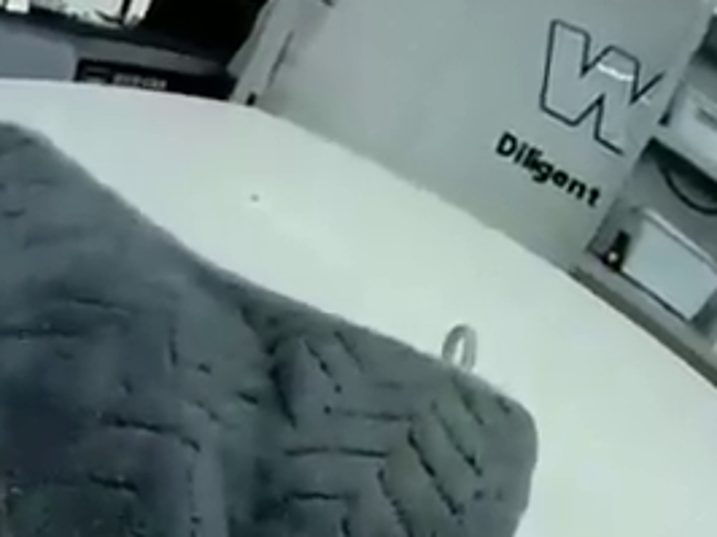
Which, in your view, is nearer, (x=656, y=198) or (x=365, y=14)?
(x=656, y=198)

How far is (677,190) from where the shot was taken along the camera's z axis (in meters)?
2.263

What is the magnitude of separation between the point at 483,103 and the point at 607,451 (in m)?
2.458

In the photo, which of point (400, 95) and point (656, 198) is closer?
point (656, 198)

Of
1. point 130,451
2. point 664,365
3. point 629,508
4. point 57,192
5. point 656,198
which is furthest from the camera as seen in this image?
point 656,198

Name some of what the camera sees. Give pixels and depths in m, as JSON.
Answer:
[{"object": "towel", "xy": [136, 400], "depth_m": 0.161}]

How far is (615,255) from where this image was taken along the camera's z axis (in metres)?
2.146

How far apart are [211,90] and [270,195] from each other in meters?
2.297

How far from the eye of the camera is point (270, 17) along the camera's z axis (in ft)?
7.966

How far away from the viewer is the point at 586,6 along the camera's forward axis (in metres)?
2.346

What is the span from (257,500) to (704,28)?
2.167 metres

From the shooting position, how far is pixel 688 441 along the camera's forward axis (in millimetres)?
475

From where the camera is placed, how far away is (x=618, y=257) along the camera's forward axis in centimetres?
211.7

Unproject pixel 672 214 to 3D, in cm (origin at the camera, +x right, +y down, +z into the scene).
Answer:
(138.5, -32.1, 228.4)

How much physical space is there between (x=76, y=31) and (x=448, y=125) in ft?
5.547

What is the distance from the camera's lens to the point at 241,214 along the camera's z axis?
44.7cm

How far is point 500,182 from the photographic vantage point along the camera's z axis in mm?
2620

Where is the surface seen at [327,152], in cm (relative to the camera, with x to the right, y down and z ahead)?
(-4.8, -19.8, 95.6)
